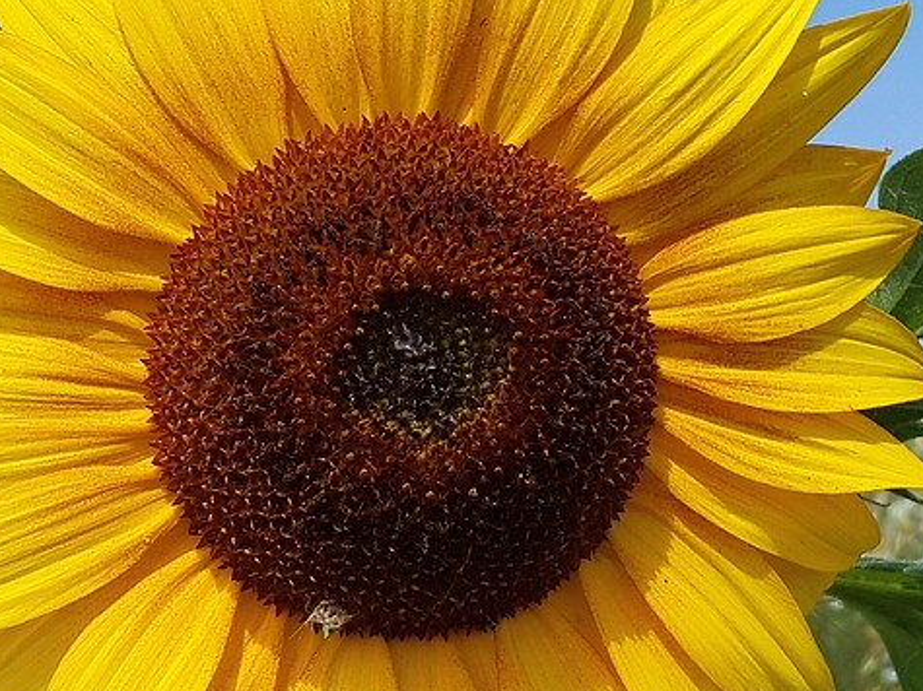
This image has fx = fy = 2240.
Q: How much is the width of the dark brown disc florets in centimetres?
A: 7.9
Q: How far is the dark brown disc florets from where the picture was taken in centimetres?
A: 35.5
